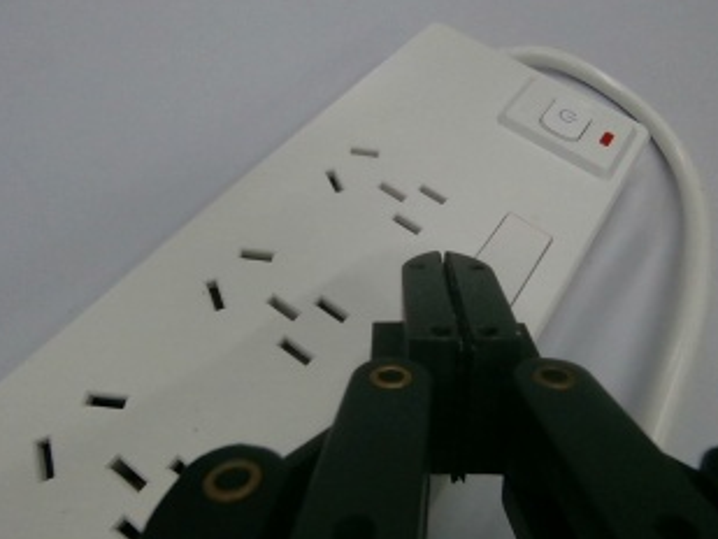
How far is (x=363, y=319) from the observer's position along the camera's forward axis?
0.116 metres

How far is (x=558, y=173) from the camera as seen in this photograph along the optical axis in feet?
0.471

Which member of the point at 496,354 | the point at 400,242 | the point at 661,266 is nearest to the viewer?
the point at 496,354

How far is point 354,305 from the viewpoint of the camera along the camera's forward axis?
0.388ft

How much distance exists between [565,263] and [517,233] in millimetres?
15

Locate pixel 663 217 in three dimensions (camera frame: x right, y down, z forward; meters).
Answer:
(0.106, -0.018, 0.169)

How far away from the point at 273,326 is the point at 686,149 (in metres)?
0.174

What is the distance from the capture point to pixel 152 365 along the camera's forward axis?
0.109 m

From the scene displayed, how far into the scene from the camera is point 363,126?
0.149 meters

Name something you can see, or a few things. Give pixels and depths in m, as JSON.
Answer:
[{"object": "power strip", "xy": [247, 312], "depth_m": 0.116}]

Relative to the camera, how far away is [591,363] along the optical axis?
0.458 ft

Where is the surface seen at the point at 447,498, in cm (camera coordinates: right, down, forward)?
(2.0, 5.2, 11.2)

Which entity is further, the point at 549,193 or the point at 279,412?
the point at 549,193

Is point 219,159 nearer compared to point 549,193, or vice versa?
point 549,193

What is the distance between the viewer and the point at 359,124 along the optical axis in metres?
0.149

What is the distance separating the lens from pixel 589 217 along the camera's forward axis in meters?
0.136

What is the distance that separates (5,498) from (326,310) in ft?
0.226

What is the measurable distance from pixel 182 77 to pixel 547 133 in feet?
0.436
